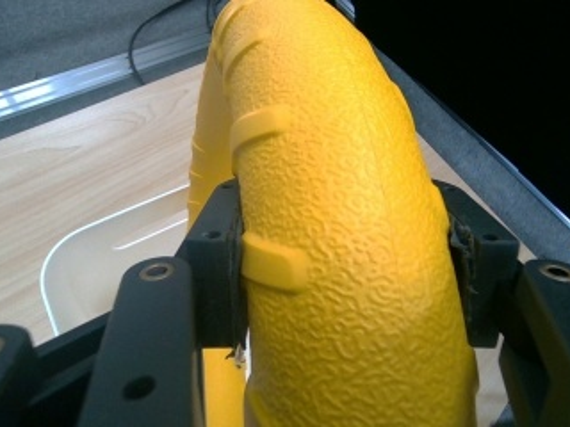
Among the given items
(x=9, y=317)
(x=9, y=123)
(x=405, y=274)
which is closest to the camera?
(x=405, y=274)

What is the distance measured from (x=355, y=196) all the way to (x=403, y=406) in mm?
38

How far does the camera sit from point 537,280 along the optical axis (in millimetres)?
68

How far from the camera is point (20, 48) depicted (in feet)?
4.245

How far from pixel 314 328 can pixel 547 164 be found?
1535mm

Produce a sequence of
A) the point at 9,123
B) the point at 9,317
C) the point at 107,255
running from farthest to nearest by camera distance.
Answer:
the point at 9,123 → the point at 9,317 → the point at 107,255

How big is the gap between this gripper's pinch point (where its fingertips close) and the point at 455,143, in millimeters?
1590

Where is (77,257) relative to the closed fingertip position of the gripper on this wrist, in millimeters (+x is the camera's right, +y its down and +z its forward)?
(-162, 36, 183)

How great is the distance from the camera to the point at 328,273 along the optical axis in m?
0.072

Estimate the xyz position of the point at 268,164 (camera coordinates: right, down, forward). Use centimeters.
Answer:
(-0.3, -1.1, 8.4)

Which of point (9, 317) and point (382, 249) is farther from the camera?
point (9, 317)

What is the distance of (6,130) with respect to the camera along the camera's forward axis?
1162mm

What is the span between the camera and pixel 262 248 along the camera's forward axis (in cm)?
7.9

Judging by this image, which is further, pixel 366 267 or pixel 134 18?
pixel 134 18

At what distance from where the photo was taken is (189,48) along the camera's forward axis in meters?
1.477

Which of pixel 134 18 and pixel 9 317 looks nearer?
pixel 9 317

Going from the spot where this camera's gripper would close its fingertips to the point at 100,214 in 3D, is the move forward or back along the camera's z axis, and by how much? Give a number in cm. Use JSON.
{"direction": "forward", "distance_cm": 32.5}

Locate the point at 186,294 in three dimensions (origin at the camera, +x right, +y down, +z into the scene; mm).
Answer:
(-17, 14, 69)

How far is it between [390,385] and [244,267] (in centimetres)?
3.6

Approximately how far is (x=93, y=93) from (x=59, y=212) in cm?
102.6

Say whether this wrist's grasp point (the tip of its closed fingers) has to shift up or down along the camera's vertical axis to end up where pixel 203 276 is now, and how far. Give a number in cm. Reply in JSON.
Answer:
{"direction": "down", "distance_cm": 1.7}

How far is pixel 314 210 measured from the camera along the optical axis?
0.076 m

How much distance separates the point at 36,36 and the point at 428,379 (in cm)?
163.5

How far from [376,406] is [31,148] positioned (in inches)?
19.57

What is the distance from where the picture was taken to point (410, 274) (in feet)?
0.231

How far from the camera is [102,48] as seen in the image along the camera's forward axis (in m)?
1.372

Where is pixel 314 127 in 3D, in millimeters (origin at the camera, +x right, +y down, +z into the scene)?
(6, -18, 81)
